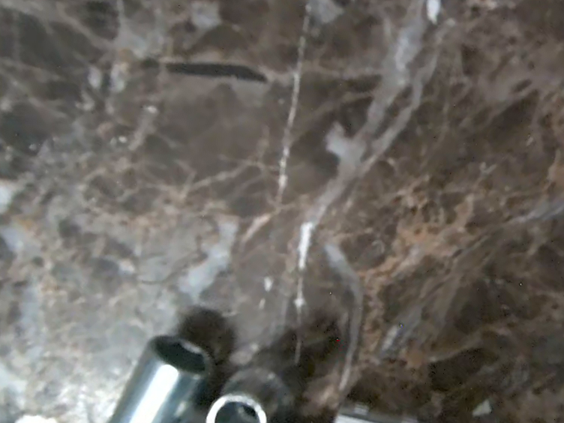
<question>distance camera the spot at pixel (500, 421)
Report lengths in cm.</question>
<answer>Approximately 9 cm.</answer>
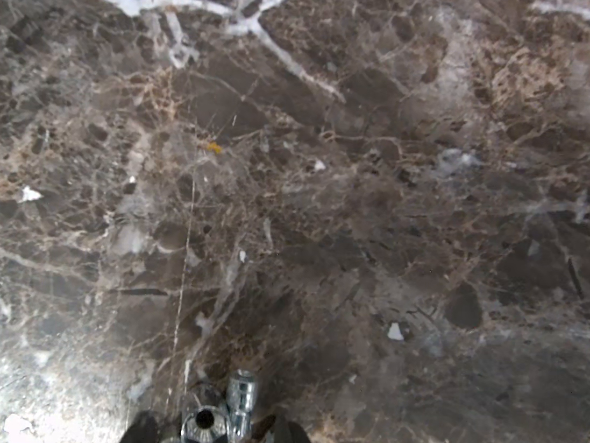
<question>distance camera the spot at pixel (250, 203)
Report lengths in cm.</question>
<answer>Approximately 14 cm.</answer>
